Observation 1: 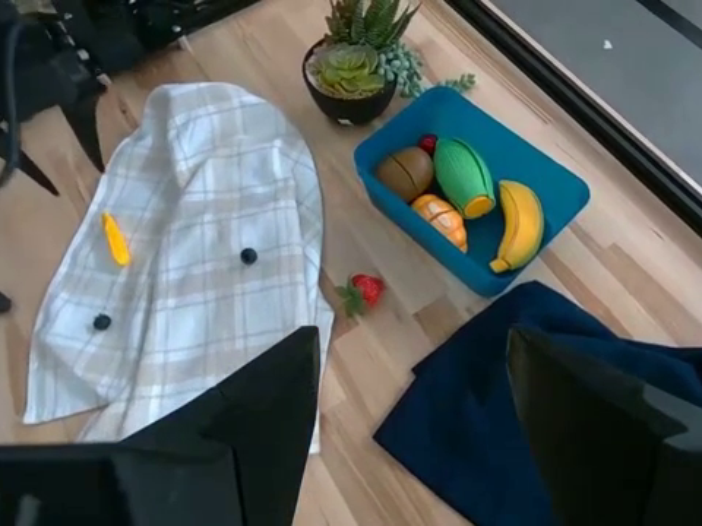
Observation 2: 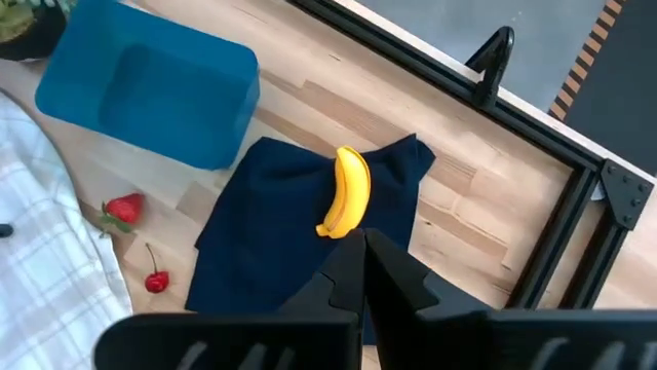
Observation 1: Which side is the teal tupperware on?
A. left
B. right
B

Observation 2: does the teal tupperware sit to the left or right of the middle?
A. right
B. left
B

